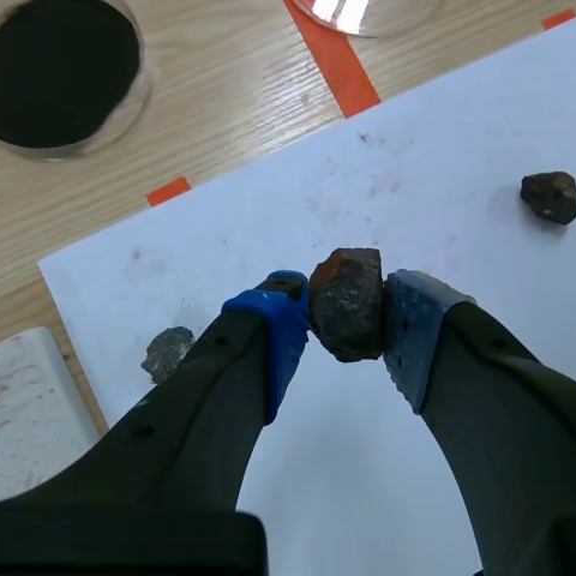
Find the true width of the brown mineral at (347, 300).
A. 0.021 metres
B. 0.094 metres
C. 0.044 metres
A
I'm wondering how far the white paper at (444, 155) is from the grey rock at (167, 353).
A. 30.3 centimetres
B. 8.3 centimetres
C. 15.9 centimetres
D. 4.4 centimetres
C
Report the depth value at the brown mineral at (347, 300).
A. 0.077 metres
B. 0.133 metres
B
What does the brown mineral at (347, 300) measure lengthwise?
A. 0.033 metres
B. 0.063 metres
A
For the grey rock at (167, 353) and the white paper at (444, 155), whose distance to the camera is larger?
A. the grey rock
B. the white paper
B
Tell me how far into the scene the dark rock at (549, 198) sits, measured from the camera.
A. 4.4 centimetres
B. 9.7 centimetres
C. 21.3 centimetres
C
